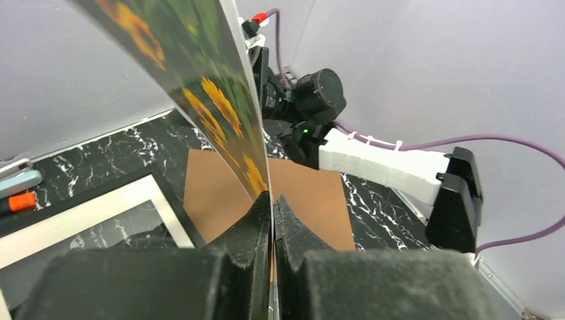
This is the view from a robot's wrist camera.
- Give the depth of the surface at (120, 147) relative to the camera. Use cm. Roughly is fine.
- ~64 cm
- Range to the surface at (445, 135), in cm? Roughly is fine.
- ~71 cm
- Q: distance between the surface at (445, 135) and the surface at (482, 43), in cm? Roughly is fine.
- ~22 cm
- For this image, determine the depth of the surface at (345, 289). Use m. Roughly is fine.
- ~0.03 m
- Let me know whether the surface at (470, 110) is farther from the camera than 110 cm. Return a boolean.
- false
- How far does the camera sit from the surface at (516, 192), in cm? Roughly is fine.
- ~65 cm
